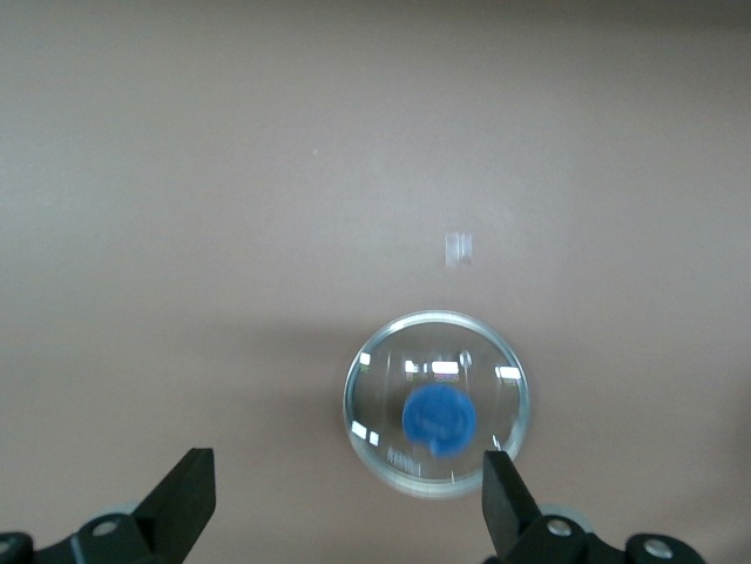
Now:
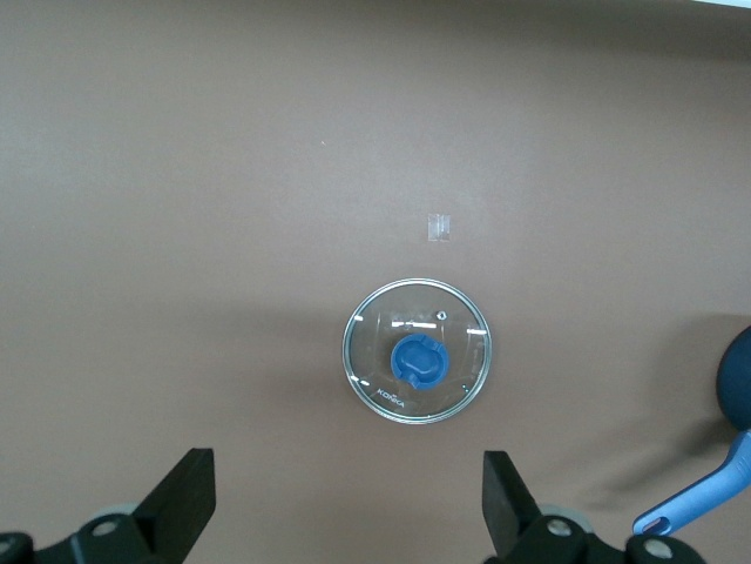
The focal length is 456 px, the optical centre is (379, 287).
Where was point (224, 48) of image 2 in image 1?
[199, 46]
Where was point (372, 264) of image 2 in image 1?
[378, 296]
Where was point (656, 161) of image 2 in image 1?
[729, 161]
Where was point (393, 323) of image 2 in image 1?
[406, 367]
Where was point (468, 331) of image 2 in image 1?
[499, 377]
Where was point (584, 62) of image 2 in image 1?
[633, 44]
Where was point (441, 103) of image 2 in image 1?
[458, 100]
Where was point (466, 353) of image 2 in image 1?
[497, 403]
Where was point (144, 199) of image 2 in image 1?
[108, 224]
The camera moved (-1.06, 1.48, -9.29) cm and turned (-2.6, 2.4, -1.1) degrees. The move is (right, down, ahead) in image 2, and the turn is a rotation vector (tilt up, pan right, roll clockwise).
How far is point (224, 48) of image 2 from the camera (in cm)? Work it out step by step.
In image 1: (199, 46)
Lens distortion: small
Corrected for the turn = (199, 46) rotated by (2.6, -2.4, 1.1) degrees = (177, 10)
Parallax in x = 177 - 224 = -47 px
Pixels from centre = 177 - 379 = -202 px
Depth = (focal length · move right - pixels from centre · move ahead) / parallax = (456 · (-1.06) - (-202) · (-9.29)) / (-47) = (-483.36 - 1876.58) / (-47) = -2359.94 / (-47) = 50.2 cm
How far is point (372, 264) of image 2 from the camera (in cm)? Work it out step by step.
In image 1: (378, 296)
Lens distortion: small
Corrected for the turn = (378, 296) rotated by (2.6, -2.4, 1.1) degrees = (359, 275)
Parallax in x = 359 - 372 = -13 px
Pixels from centre = 359 - 379 = -20 px
Depth = (focal length · move right - pixels from centre · move ahead) / parallax = (456 · (-1.06) - (-20) · (-9.29)) / (-13) = (-483.36 - 185.8) / (-13) = -669.16 / (-13) = 51.5 cm
